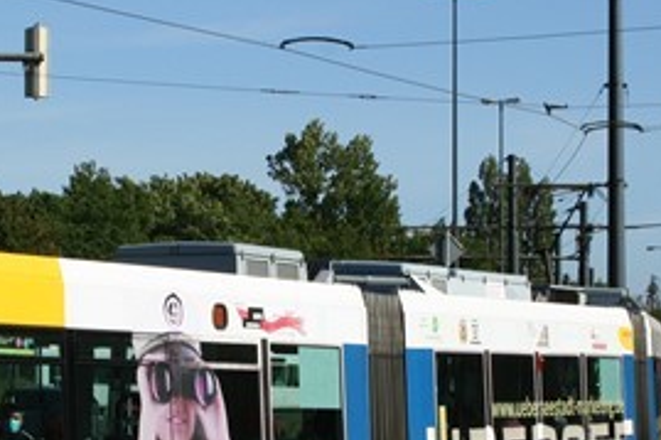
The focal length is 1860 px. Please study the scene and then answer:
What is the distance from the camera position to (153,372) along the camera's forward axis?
16.4 m

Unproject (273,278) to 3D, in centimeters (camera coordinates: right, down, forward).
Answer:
(-57, 59, 1858)

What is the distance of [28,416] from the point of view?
1510cm

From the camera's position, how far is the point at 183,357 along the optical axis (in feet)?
55.1

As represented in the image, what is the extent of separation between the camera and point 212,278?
1733cm

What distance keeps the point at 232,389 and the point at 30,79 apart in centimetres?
596

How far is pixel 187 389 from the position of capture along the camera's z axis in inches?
663

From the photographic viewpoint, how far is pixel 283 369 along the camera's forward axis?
1801cm

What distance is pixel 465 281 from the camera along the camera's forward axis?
22.9 m

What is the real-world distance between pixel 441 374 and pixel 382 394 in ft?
4.01

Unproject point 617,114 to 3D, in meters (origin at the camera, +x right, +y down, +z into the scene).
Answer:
(4.63, -1.70, 30.42)

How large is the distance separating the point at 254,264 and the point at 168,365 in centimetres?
290

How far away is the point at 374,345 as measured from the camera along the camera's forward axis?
19.3 m

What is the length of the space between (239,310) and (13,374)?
10.3 feet

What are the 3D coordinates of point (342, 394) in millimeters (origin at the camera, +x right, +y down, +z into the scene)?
(124, 1760, 18716)

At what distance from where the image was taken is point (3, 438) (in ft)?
48.6
